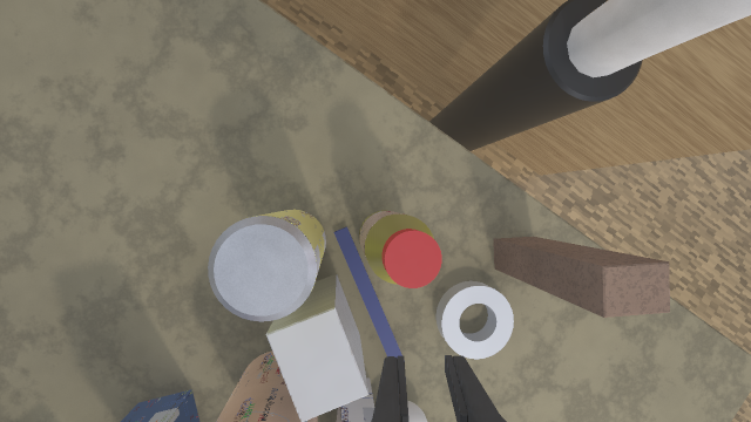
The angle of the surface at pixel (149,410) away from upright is 0 degrees.
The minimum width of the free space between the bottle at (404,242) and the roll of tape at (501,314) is 5 centimetres.
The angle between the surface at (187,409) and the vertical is 0 degrees.
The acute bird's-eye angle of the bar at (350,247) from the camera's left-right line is 67 degrees.
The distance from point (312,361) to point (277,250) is 8 centimetres.
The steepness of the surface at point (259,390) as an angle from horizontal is 90 degrees.
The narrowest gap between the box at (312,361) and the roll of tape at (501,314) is 7 centimetres.
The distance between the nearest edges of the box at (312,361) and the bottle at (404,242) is 3 centimetres.
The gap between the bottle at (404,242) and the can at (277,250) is 3 centimetres.
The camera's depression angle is 84 degrees.
